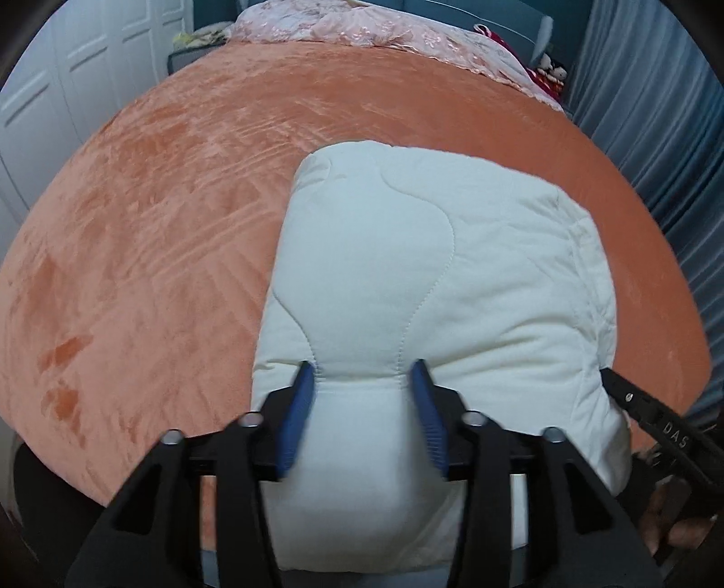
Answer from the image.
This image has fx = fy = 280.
1. Check whether the distance from the camera to the orange bed cover at <180, 190> is below 54 cm. Return a boolean.
True
2. Does pixel <340, 64> fall at a range of less than 140 cm from the camera? Return a boolean.
True
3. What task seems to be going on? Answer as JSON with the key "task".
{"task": "folding a garment on a bed"}
4. From the camera's point of view, how much farther is pixel <345, 213> than the folded cream quilted garment at <434, 281>? Report lengths in cm. Leave out the unit.
2.4
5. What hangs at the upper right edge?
It is a grey-blue curtain.
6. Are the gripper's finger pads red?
No, the gripper's finger pads are blue.
